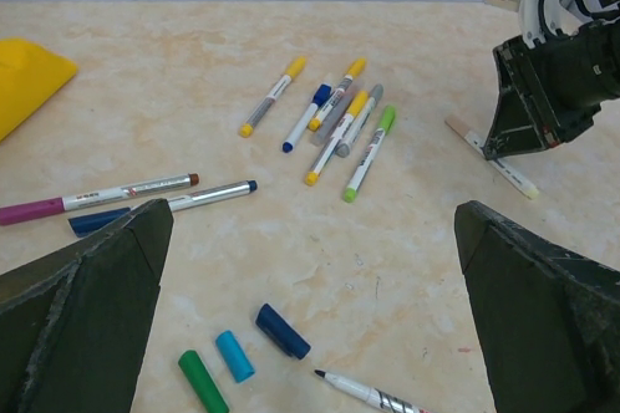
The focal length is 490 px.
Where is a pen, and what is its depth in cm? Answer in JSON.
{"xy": [15, 213], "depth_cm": 33.4}
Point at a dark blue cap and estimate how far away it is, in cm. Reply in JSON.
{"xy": [270, 321], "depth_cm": 31.7}
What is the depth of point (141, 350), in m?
0.125
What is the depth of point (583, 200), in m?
0.487
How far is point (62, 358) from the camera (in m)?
0.086
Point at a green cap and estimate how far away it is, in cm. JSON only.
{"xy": [189, 362], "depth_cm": 28.5}
